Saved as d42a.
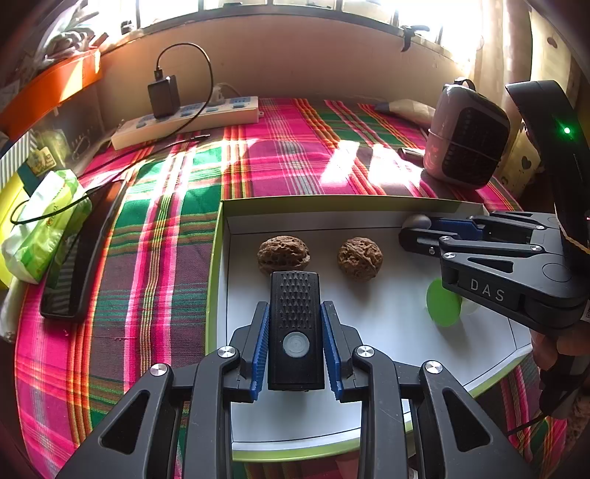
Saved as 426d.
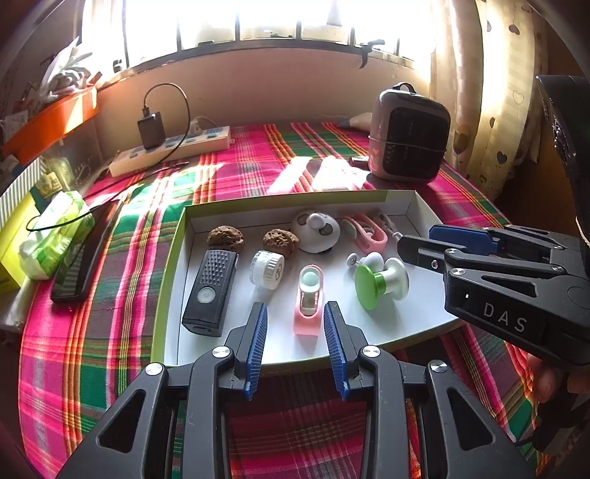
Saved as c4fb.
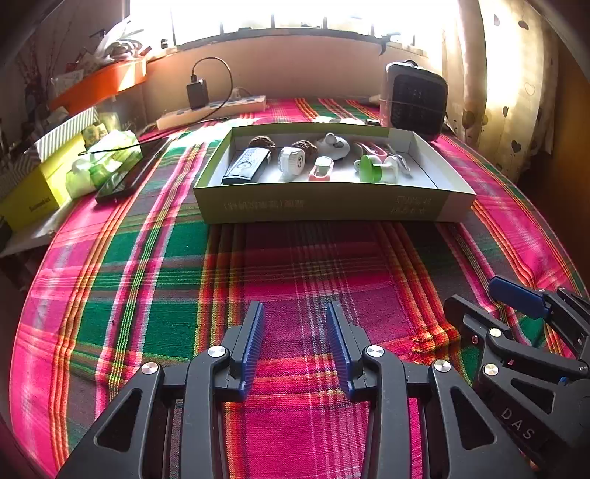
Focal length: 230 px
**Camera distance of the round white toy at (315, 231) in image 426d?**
19.5 cm

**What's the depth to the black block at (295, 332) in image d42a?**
10.6 cm

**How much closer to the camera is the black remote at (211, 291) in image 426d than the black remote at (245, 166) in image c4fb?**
4.5 cm

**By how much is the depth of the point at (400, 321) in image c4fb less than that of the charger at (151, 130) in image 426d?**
19.2 cm

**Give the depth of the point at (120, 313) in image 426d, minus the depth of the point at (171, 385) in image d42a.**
9.2 cm

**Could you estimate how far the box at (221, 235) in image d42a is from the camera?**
13.7 cm

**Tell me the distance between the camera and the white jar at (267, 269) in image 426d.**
15.8 cm

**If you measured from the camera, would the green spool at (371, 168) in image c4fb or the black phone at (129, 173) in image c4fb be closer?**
The green spool

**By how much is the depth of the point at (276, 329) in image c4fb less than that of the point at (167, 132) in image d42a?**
15.1 cm

